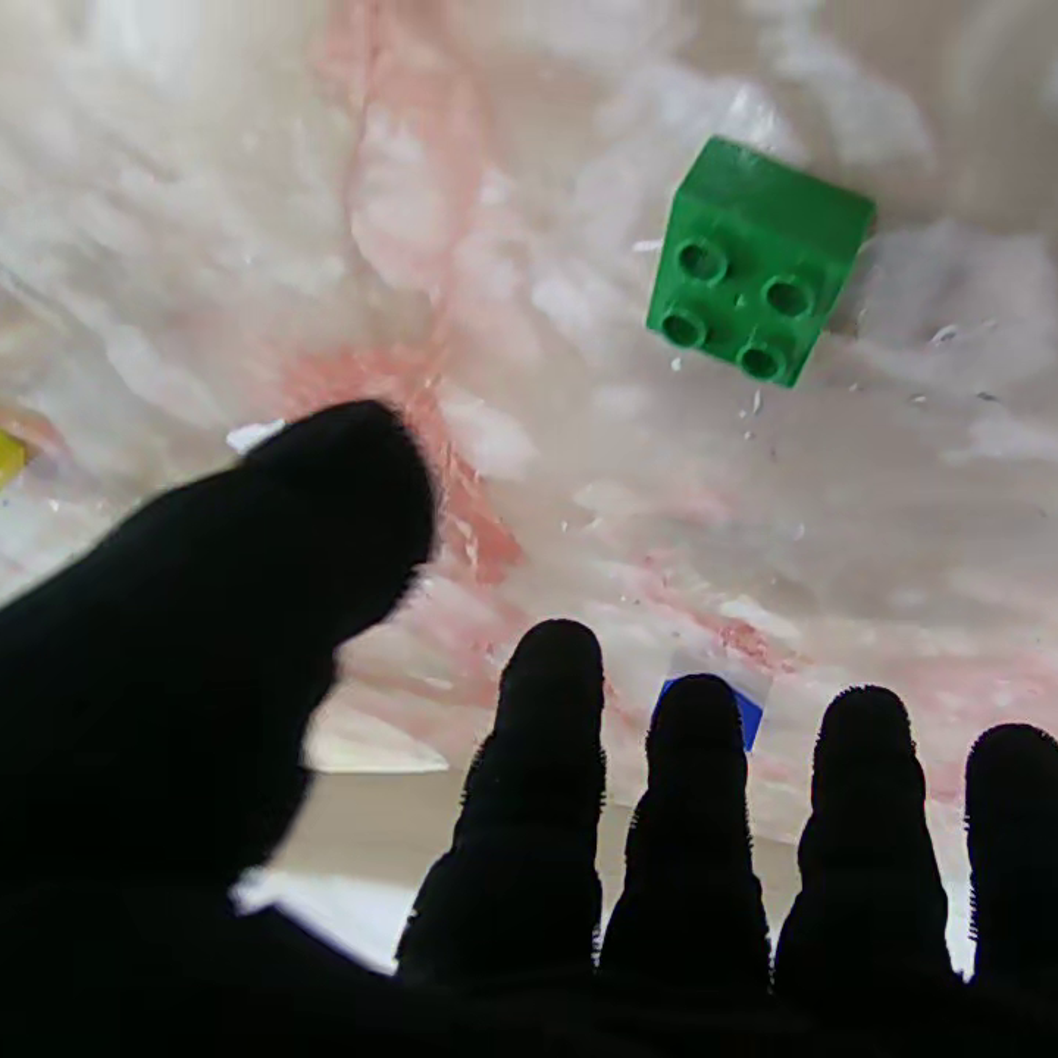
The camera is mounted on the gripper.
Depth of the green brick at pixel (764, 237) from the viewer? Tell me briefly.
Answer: Close to 5.3 inches.
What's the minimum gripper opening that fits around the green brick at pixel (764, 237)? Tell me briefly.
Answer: My estimate is 1.3 inches.
